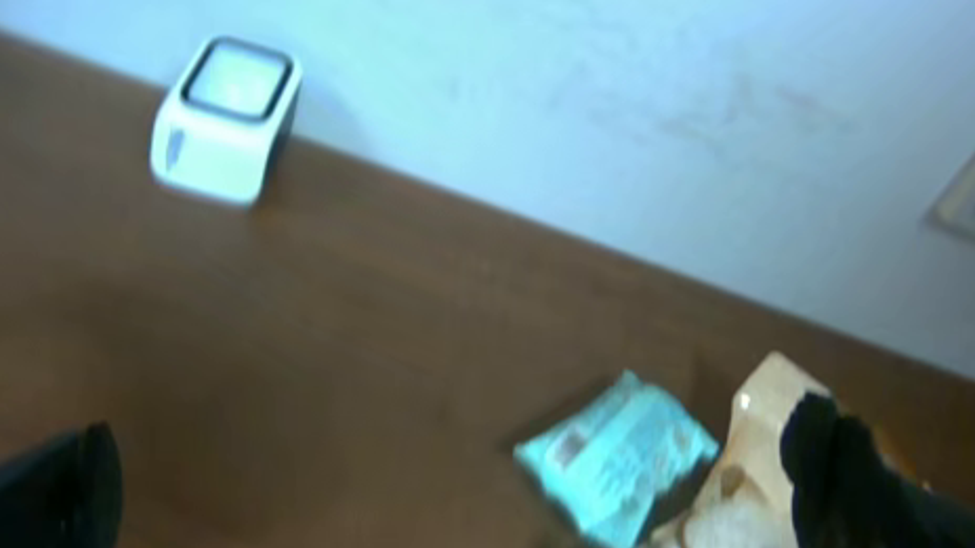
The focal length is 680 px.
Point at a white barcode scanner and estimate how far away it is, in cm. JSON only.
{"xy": [227, 108], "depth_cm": 53.8}
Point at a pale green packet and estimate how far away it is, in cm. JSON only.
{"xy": [610, 458], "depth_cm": 39.9}
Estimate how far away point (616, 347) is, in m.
0.538
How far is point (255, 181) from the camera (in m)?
0.538
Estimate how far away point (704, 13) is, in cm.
52.6
